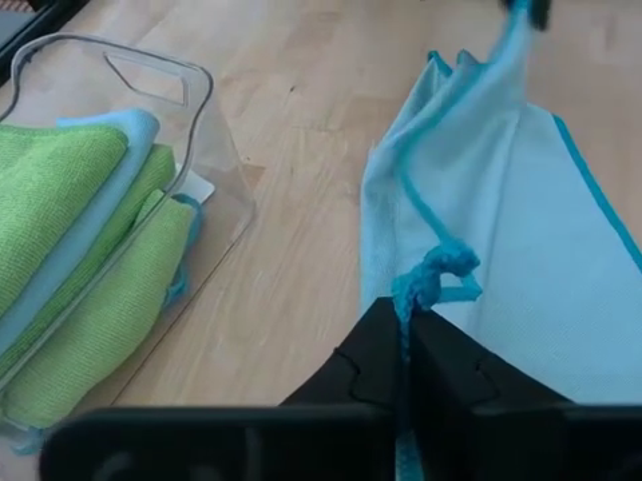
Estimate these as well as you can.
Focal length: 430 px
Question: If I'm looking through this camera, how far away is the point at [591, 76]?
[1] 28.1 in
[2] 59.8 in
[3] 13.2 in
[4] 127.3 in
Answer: [3]

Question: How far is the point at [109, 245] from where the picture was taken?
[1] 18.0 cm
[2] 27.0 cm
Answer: [2]

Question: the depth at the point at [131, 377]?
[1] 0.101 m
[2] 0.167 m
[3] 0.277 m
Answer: [3]

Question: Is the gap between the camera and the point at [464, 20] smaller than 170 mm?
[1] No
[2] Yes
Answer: [1]

